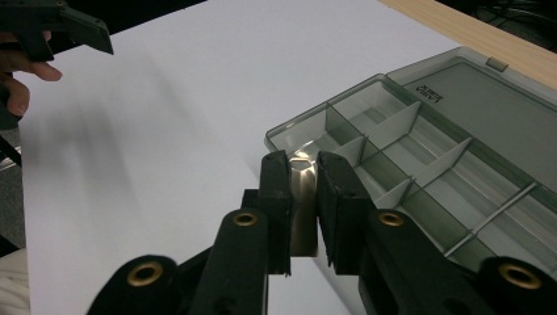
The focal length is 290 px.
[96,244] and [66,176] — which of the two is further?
[66,176]

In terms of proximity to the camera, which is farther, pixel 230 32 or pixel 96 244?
pixel 230 32

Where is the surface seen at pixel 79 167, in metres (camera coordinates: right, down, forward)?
(-0.200, 0.010, 0.285)

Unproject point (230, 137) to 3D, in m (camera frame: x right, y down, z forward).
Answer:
(-0.048, -0.020, 0.291)

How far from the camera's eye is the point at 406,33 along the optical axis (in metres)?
0.369

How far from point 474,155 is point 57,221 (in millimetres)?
357

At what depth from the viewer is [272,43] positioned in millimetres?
381

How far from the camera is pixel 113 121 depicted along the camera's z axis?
31.9 centimetres

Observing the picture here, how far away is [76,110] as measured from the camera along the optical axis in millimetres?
336

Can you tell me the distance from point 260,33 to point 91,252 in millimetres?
328

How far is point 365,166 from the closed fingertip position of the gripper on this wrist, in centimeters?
15.0

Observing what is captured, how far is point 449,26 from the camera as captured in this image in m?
0.396

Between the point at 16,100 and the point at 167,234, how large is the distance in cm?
17.2

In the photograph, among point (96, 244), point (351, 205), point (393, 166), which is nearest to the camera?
point (351, 205)

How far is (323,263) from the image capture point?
21.1cm

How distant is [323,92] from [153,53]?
9.69 inches

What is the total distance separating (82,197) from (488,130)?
378 mm

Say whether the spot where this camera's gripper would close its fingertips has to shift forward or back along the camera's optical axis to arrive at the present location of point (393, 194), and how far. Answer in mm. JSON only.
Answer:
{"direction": "forward", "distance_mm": 88}

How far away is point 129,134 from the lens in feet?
1.002

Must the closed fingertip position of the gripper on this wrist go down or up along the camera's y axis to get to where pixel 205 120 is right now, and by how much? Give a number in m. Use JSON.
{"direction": "up", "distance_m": 0.046}

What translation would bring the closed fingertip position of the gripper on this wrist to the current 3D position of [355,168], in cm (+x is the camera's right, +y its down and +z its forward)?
(6.0, 0.4, 14.1)

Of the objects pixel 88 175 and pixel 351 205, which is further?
pixel 88 175

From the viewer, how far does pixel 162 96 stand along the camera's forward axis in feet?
1.106

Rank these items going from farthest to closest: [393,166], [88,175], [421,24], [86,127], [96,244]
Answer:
[421,24] > [86,127] > [88,175] > [96,244] > [393,166]

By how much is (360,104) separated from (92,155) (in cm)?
27.7

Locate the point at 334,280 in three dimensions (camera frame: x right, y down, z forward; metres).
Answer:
(0.040, 0.088, 0.203)

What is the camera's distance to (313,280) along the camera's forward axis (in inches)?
8.06
